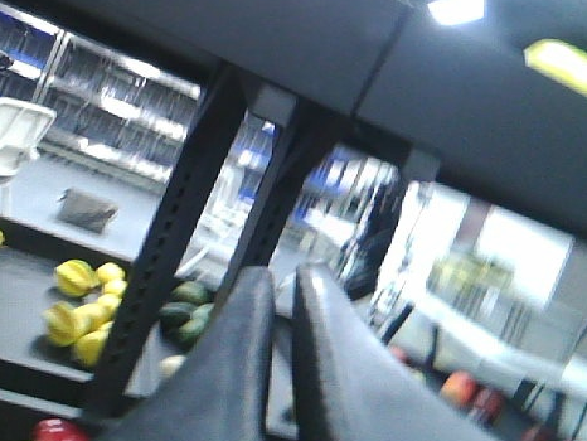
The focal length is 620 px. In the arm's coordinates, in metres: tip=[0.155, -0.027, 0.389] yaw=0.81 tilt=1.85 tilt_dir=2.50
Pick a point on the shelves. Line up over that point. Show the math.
Shelves: at (275, 14)
Spot straight below the gripper: (285, 306)
Error right in the image ≈ -0.042 m
Error up in the image ≈ 0.377 m
Image right, in the arm's axes = (cos(yaw), sin(yaw)) = (cos(0.81), sin(0.81)) = (0.689, 0.724)
Image up, in the arm's axes = (-sin(yaw), cos(yaw)) = (-0.724, 0.689)
Move = error right * image right + error up * image up = -0.042 * (0.689, 0.724) + 0.377 * (-0.724, 0.689) = (-0.302, 0.229) m
Target = tip + move = (0.155, -0.027) + (-0.302, 0.229) = (-0.147, 0.202) m
Length of the move = sqrt((-0.302)^2 + 0.229^2) = 0.379 m
Lined up already (within 0.02 m)? 0.379 >= 0.02, so no
